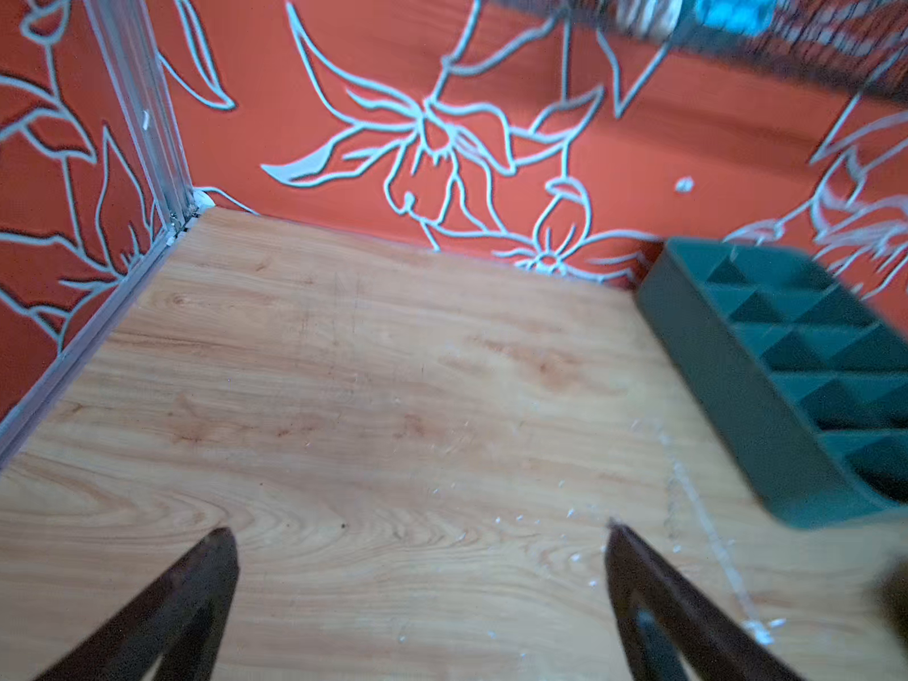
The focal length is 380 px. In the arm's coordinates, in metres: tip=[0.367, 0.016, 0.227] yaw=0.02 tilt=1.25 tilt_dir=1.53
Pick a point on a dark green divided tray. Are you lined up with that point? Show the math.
Dark green divided tray: pixel (719, 364)
Spot straight below the gripper: (350, 660)
Gap right in the picture ≈ 0.345 m
Gap up in the picture ≈ 0.216 m
Picture right, in the arm's axes = (cos(yaw), sin(yaw)) = (cos(0.02), sin(0.02)) = (1.000, 0.020)
Picture up, in the arm's axes = (-sin(yaw), cos(yaw)) = (-0.020, 1.000)
Move = gap right * picture right + gap up * picture up = 0.345 * (1.000, 0.020) + 0.216 * (-0.020, 1.000) = (0.341, 0.223) m
Target = tip + move = (0.367, 0.016) + (0.341, 0.223) = (0.708, 0.239) m
Distance to move = sqrt(0.341^2 + 0.223^2) = 0.407 m
Lined up (within 0.02 m)? 0.407 >= 0.02, so no
